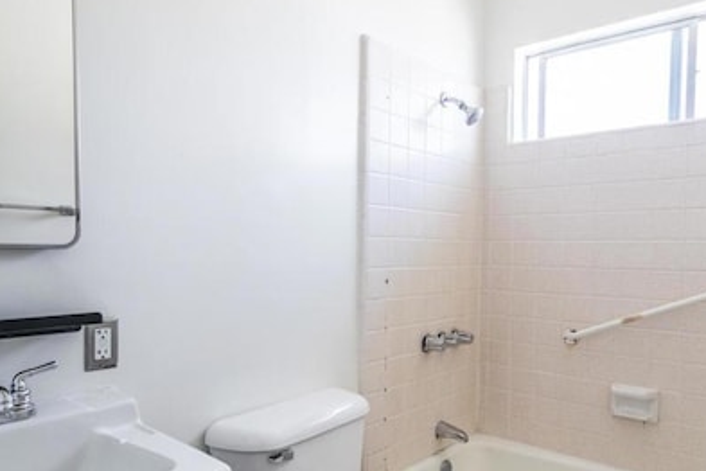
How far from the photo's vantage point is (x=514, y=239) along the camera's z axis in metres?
2.40

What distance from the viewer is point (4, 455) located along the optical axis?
3.61 ft

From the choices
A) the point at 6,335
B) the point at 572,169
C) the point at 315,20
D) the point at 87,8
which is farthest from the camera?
the point at 572,169

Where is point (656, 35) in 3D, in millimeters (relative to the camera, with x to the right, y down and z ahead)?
(1210, -789, 2210)

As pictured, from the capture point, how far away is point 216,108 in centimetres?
157

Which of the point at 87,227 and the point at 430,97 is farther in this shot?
the point at 430,97

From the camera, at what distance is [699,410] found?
6.20 feet

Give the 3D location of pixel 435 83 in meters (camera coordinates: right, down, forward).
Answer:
(0.34, -0.60, 2.27)

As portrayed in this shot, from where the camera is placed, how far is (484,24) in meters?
2.57

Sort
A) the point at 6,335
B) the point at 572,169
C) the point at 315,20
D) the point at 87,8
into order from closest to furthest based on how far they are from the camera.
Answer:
the point at 6,335 → the point at 87,8 → the point at 315,20 → the point at 572,169

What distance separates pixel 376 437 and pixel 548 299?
36.6 inches

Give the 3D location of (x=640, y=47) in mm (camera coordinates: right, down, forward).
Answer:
(1169, -754, 2255)

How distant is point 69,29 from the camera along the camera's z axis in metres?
1.31

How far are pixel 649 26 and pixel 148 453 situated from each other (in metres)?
2.29

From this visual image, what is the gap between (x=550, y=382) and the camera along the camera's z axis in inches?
88.6

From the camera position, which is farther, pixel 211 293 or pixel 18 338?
pixel 211 293

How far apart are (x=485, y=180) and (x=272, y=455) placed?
1589 mm

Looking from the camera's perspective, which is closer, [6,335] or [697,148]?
[6,335]

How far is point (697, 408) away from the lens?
1.89m

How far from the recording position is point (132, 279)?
139 centimetres

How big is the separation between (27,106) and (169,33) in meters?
0.41

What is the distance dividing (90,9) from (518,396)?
2052mm

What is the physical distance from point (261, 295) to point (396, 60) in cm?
103
